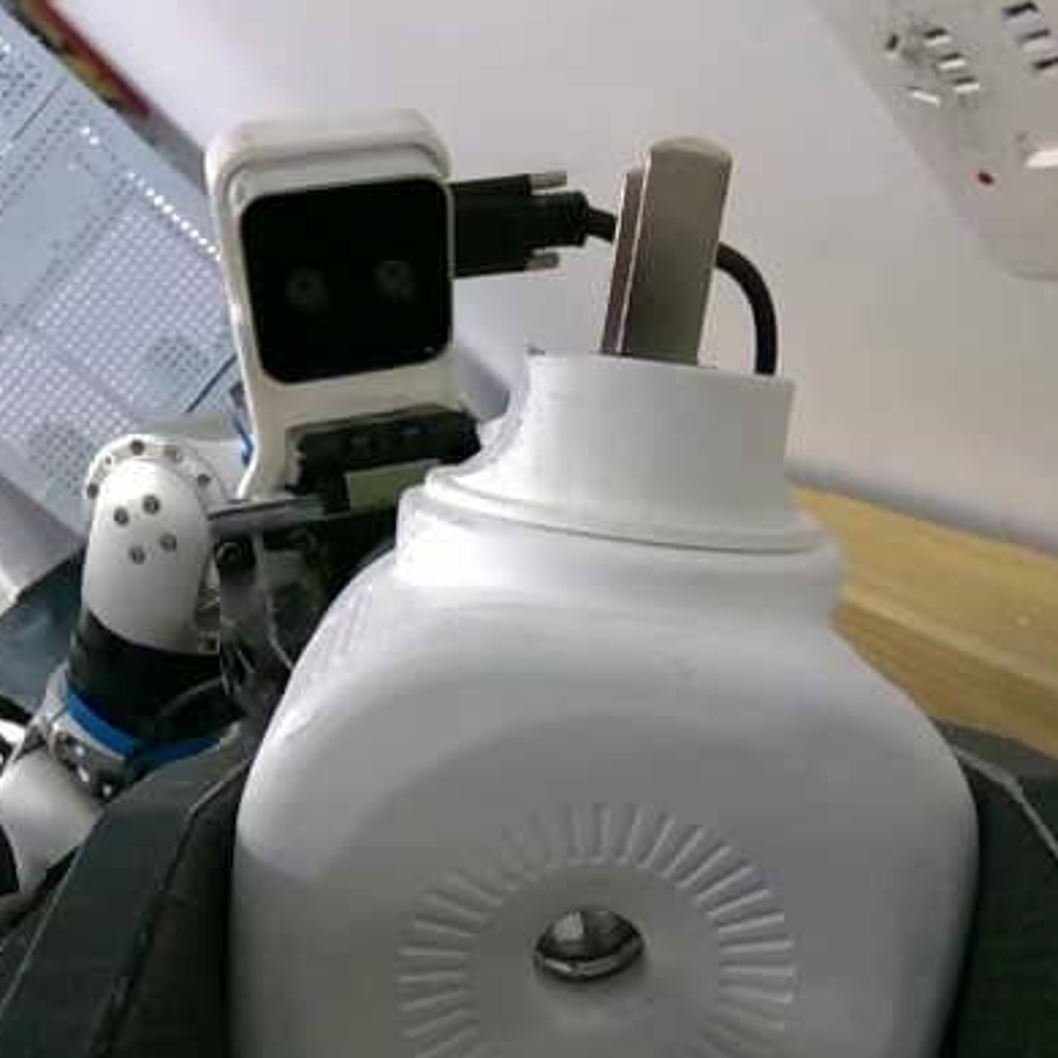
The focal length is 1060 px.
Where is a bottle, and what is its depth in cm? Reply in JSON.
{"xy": [603, 866], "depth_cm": 7.7}
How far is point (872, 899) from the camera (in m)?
0.077
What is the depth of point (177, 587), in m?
0.325
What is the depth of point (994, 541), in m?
0.510
